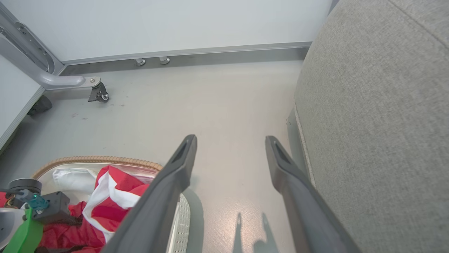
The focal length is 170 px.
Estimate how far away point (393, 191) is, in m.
0.125
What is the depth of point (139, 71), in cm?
66.7
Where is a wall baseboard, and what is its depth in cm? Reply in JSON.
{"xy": [210, 51], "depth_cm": 57.4}
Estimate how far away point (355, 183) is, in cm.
16.4
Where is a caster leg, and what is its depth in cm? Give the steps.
Pixel: (98, 93)
Opposite edges: (98, 100), (99, 82)
Apparent span = √((99 - 98)² + (100 - 82)²) = 18 px
Actual span ≈ 6.0 cm
Depth = focal length · actual span / apparent span = 170 · 6.0 / 18 = 56.7 cm
